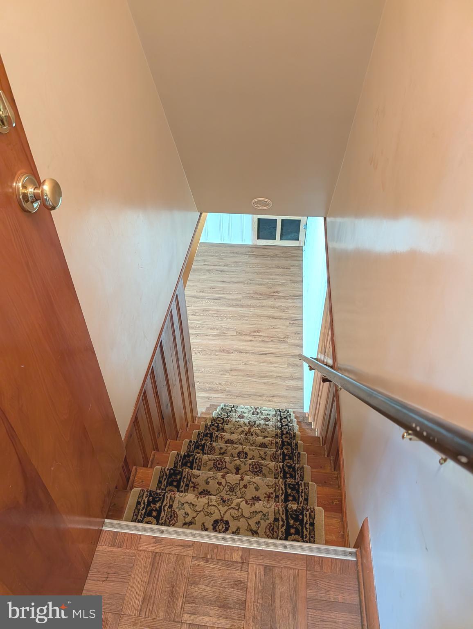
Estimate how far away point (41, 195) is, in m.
0.743
